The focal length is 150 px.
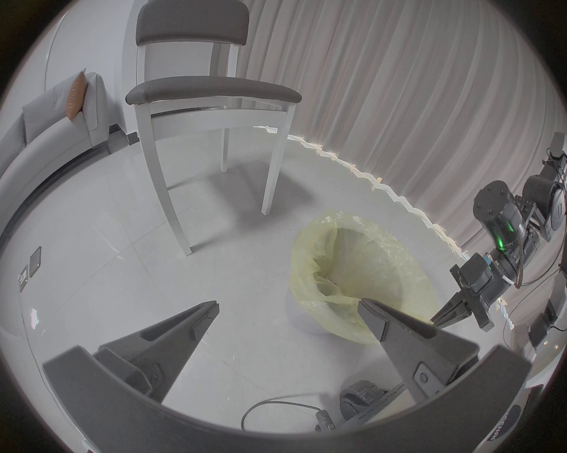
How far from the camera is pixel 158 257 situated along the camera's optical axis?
0.401 metres

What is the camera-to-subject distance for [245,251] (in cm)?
50.2

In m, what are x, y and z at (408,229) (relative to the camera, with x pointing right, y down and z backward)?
(0.849, 0.017, -0.866)

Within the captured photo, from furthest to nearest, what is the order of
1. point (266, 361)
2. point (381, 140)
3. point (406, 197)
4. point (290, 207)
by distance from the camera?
point (406, 197) → point (381, 140) → point (290, 207) → point (266, 361)

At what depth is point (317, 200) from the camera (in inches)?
31.08

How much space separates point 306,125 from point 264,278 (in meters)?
1.438

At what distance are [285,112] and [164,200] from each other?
14.23 inches

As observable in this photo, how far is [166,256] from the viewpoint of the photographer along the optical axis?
41.3cm

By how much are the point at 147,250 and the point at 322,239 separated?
1.792ft

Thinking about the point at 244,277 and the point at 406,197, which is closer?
the point at 244,277

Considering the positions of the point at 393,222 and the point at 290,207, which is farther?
the point at 393,222

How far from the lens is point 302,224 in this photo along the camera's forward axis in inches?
25.48

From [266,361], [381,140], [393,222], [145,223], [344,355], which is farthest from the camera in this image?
[381,140]

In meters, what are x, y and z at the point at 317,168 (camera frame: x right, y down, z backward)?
(0.242, -0.425, -1.055)

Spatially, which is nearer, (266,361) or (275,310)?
(266,361)

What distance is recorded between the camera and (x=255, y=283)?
44.0 centimetres

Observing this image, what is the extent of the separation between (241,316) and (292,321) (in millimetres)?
142

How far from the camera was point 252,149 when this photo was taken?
3.376ft

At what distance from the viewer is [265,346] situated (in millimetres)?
331

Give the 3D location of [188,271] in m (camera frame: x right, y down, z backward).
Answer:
(-0.287, 0.135, -0.407)

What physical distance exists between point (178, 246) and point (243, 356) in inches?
15.20

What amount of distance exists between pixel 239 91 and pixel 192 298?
500 mm

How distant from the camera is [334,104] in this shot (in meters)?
1.030
